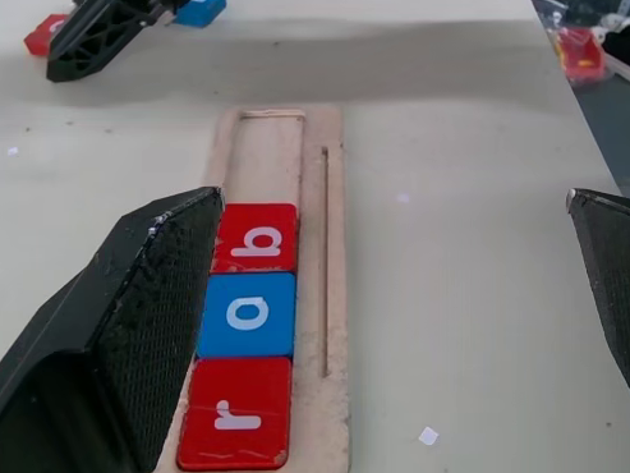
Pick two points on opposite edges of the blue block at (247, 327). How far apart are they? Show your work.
Actual size ≈ 2.9 cm
Endpoints: (247, 274), (247, 356)
Apparent size = 356 − 274 = 82 px
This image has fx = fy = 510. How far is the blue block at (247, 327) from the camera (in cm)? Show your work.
Distance from the camera = focal length × actual size ÷ apparent size = 510 × 2.9 ÷ 82 = 18.0 cm
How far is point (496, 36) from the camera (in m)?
0.303
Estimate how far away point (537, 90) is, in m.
0.270
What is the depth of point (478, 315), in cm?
18.0
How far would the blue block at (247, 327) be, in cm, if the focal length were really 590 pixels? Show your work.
Distance from the camera = focal length × actual size ÷ apparent size = 590 × 2.9 ÷ 82 = 20.9 cm
